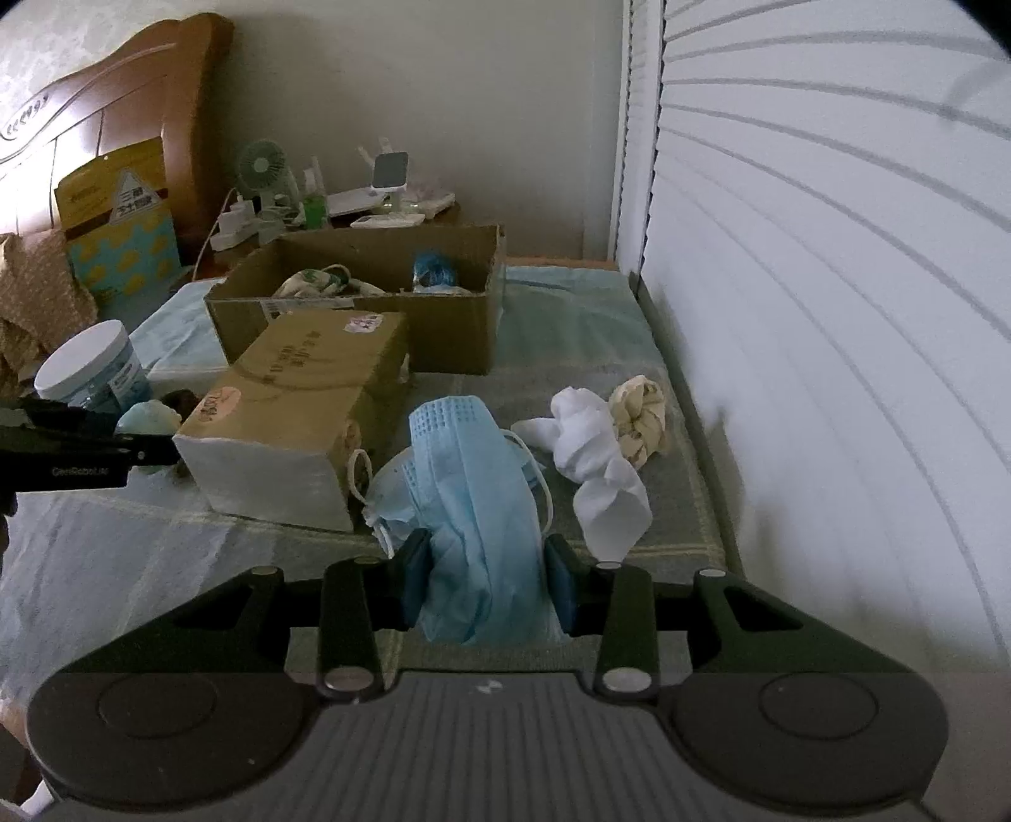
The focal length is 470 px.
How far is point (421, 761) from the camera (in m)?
0.04
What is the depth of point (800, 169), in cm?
15.2
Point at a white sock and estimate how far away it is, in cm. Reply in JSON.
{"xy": [598, 459], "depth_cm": 21.3}
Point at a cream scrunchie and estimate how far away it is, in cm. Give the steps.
Location: (642, 411)
Endpoints: (630, 378), (652, 455)
Span in the image = sqrt((652 - 630)^2 + (455 - 378)^2) = 80 px
True span ≈ 4.3 cm
Distance from the camera = focal length * true span / span in the image = 470 * 4.3 / 80 = 25.3 cm
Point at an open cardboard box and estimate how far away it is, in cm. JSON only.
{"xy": [451, 332], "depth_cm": 30.6}
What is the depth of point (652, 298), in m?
0.44
